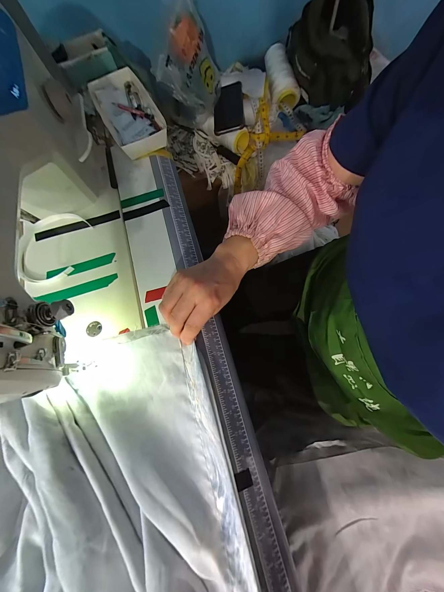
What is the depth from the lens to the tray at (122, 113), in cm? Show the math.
Edges: (104, 75), (153, 153)
Actual size across the view ≈ 17.4 cm
Size in the image = sqrt((153 - 104)^2 + (153 - 75)^2) = 92 px
Focal length ≈ 220 px
Depth = focal length * actual size / size in the image = 220 * 17.4 / 92 = 41.6 cm
